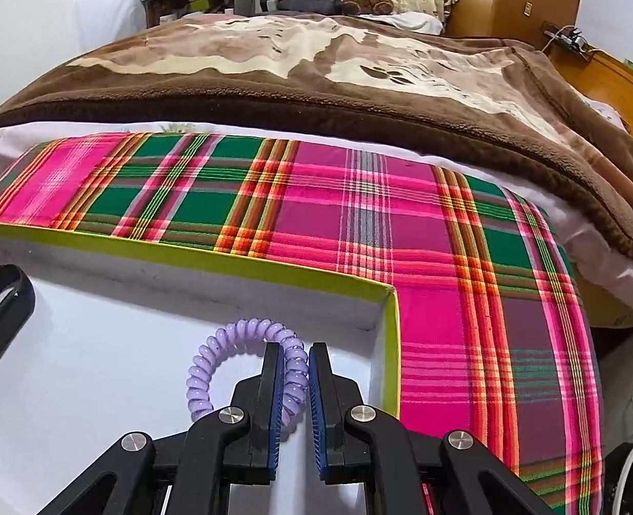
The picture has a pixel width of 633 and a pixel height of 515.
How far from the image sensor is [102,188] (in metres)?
0.205

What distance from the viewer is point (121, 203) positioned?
195mm

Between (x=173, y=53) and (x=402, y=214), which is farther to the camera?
(x=173, y=53)

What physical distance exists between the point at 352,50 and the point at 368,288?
92.9cm

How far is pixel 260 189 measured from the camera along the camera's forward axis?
8.27 inches

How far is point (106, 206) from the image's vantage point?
7.56 inches

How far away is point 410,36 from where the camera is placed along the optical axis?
1.189 metres

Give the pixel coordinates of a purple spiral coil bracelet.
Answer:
(219,356)

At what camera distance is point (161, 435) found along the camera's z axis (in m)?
0.104

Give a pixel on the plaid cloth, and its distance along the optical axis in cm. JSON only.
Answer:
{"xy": [450, 263], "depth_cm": 17.9}

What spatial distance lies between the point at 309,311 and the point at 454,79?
92.1 cm

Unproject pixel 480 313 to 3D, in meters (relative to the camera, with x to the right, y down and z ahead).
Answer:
(0.092, 0.030, 0.159)

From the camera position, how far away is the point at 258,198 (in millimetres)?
204

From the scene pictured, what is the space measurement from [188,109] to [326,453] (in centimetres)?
42.0

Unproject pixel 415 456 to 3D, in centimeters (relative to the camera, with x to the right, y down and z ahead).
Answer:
(2.4, 4.6, 6.1)

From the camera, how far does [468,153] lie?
1.111ft

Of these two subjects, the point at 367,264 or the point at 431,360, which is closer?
the point at 431,360

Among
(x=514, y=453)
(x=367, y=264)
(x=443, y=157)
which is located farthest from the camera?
(x=443, y=157)

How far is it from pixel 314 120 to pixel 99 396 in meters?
0.347
